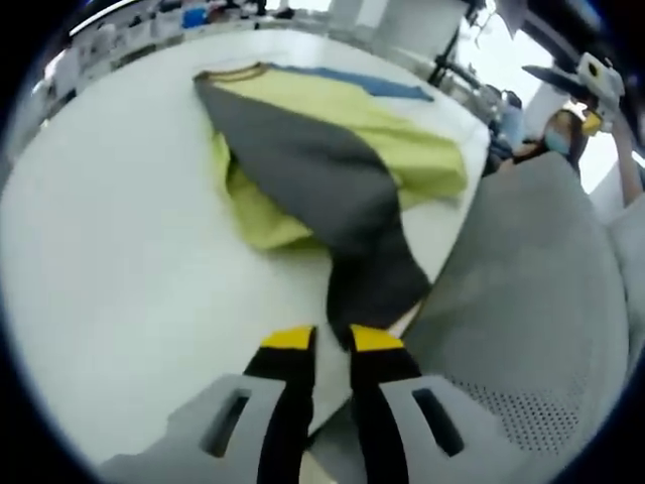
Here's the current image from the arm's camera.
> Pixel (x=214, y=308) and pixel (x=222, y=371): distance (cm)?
Best guess: 4.0 centimeters.
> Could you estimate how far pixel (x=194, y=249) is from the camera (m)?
About 0.128 meters.
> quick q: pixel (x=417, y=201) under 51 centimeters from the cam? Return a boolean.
True
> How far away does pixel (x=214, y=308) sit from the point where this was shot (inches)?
The camera is 4.5 inches from pixel (x=214, y=308).
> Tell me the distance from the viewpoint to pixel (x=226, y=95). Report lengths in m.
Maybe 0.219 meters.
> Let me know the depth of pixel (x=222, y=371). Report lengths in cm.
Roughly 9.6 centimeters from the viewpoint.
